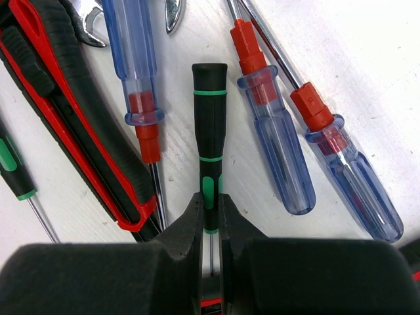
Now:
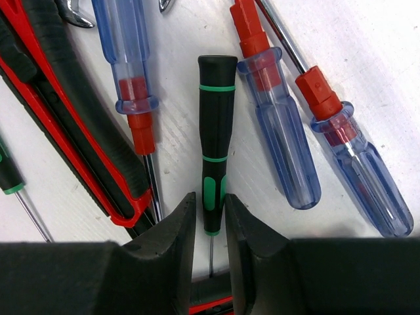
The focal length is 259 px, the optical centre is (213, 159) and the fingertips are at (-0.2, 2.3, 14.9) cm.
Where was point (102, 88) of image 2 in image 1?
[112, 102]
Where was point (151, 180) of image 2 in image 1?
[157, 187]
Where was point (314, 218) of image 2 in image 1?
[310, 224]
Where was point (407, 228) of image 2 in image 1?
[398, 233]
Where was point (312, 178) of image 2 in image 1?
[307, 186]
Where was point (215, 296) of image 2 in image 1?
[216, 296]
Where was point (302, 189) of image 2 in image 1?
[298, 196]
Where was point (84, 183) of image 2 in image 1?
[94, 189]
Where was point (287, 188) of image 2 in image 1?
[284, 195]
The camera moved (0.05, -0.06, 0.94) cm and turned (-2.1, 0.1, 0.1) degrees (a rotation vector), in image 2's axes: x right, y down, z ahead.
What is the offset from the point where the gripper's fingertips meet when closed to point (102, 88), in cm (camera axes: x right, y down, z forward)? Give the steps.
In image 1: (112, 102)
Lens distortion: small
Corrected for the turn = (112, 102) rotated by (2.1, -0.1, -0.1) degrees = (110, 92)
Shift in x = 110 - 102 = 8 px, too small to triangulate
Depth ≈ 13.0 cm
Right of the camera = (x - centre x) · depth / focal length = (102 - 213) · 13.0 / 259 = -5.6 cm
Down from the camera = (y - centre y) · depth / focal length = (88 - 159) · 13.0 / 259 = -3.6 cm
From the fingertips = (right, down, depth) - fingertips = (-5.6, -3.6, 13.0) - (-0.2, 2.3, 14.9) = (-5.4, -5.9, -1.9) cm
Between the fingers? no
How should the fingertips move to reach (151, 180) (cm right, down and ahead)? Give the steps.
In image 1: (157, 187)
Lens distortion: small
Corrected for the turn = (157, 187) rotated by (2.1, -0.1, -0.1) degrees = (157, 178)
Shift in x = 157 - 151 = 6 px, too small to triangulate
Depth ≈ 13.8 cm
Right of the camera = (x - centre x) · depth / focal length = (151 - 213) · 13.8 / 259 = -3.3 cm
Down from the camera = (y - centre y) · depth / focal length = (180 - 159) · 13.8 / 259 = 1.1 cm
From the fingertips = (right, down, depth) - fingertips = (-3.3, 1.1, 13.8) - (-0.2, 2.3, 14.9) = (-3.1, -1.2, -1.1) cm
Between the fingers? maybe
